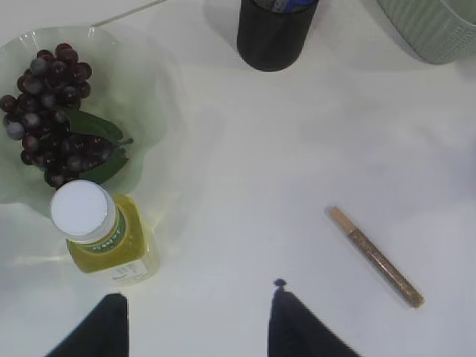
Q: How far is the gold glue pen displaced sideways from the gripper fingers?
A: Right by 16.9 cm
Q: Tell me the distance from the camera to the pen holder at (270,37).
A: ~48.8 cm
Q: How far laterally do the gripper fingers have to travel to be aligned with the pale green plate at (127,97)?
A: Left by 7.7 cm
Q: Give the straight-line distance between the bottle cap and the tool tip.
A: ~19.2 cm
Q: Tell me the along-axis distance from the gripper's tips to the gold glue pen.
A: ~33.9 cm
Q: In camera terms, does the TCP go up or down to point at the pen holder at (270,37)?
A: Up
